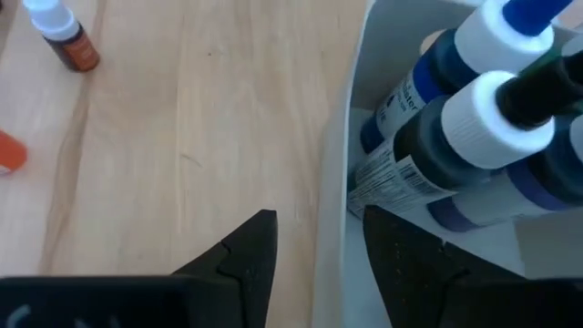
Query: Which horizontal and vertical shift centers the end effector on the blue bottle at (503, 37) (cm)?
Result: 5.9 cm to the right and 6.1 cm up in the gripper's frame.
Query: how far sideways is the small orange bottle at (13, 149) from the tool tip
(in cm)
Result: Just about 14.2 cm to the left.
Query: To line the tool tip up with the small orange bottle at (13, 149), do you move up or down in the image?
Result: Looks like up.
